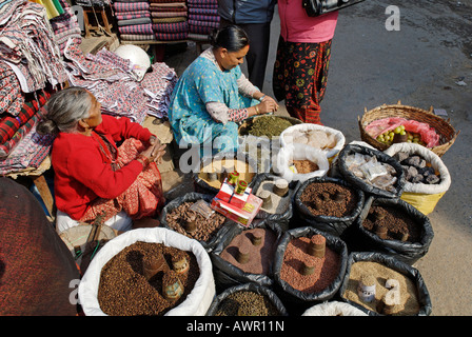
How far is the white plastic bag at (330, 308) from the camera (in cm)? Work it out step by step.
Edges: (302, 314), (368, 314)
Real size: about 34.5 cm
Apparent size = 368 - 302 = 66 px
Focal length: about 320 px
Distance = focal length * real size / apparent size = 320 * 34.5 / 66 = 167.3 cm
